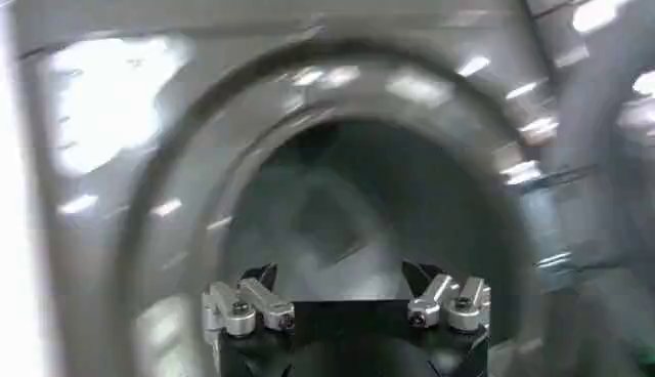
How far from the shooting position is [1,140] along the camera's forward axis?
291 millimetres
